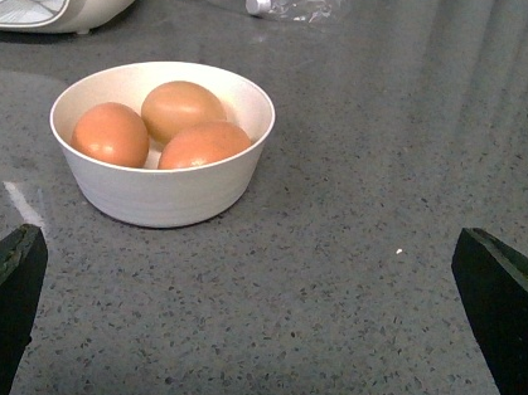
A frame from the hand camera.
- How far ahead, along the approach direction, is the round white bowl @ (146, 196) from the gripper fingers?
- 0.109 metres forward.
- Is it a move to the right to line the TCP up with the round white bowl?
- No.
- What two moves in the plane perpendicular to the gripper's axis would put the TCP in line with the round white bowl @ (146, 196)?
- 0.033 metres left; 0.074 metres down.
